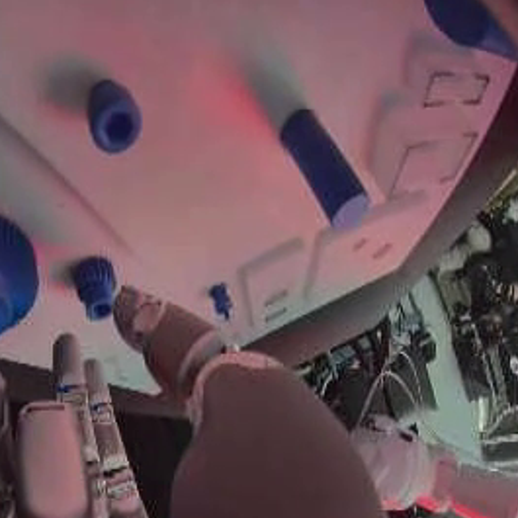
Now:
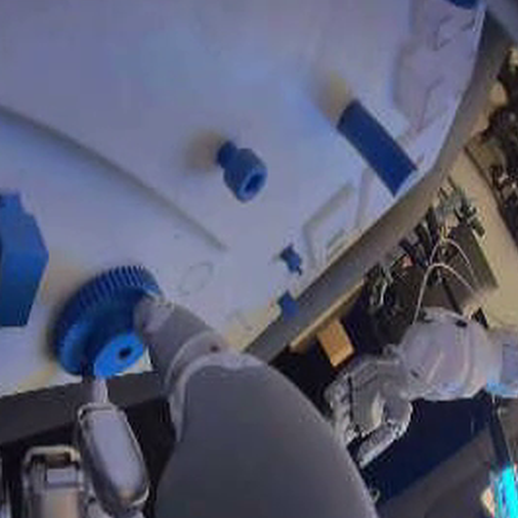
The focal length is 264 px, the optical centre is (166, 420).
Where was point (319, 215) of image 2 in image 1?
[260, 261]
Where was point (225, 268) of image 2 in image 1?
[134, 277]
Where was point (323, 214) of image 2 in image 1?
[265, 260]
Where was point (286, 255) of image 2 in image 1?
[216, 293]
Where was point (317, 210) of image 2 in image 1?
[259, 253]
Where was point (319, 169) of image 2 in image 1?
[263, 197]
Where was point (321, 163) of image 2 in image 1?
[266, 190]
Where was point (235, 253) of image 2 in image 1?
[147, 261]
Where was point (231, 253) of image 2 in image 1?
[141, 259]
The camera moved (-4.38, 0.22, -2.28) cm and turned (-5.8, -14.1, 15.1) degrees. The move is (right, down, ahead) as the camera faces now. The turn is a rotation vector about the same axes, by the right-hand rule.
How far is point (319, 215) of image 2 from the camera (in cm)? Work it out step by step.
In image 1: (260, 261)
Lens distortion: too large to triangulate
Estimated depth ~ 16.4 cm
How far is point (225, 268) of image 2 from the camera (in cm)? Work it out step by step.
In image 1: (134, 277)
Lens distortion: too large to triangulate
Estimated depth ~ 16.9 cm
